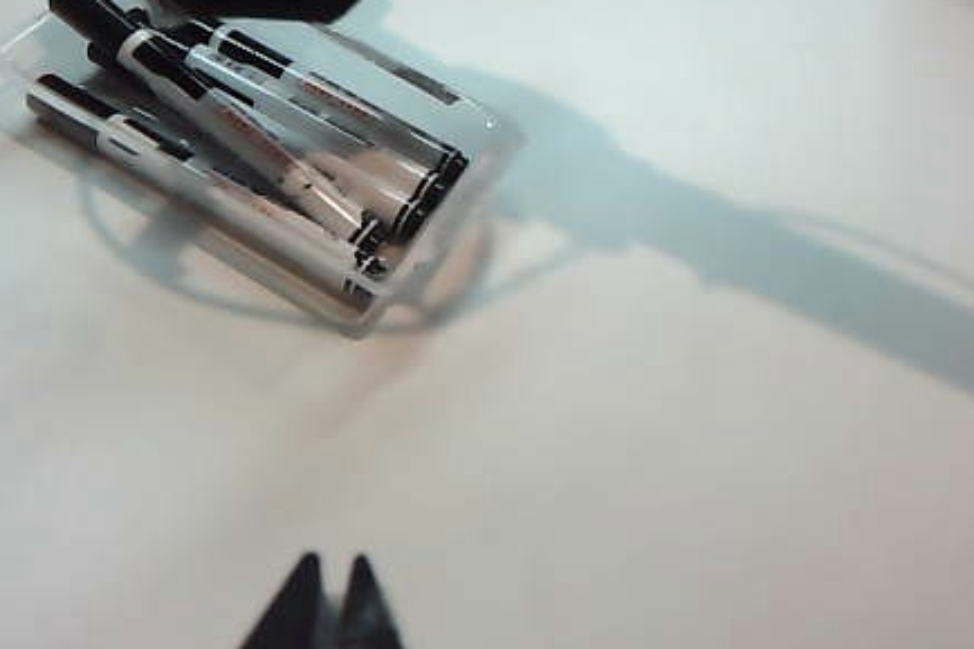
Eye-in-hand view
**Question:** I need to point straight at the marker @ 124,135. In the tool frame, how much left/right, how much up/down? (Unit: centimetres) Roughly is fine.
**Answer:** left: 10 centimetres, down: 8 centimetres

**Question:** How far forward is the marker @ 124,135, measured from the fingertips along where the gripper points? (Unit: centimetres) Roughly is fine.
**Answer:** 26 centimetres

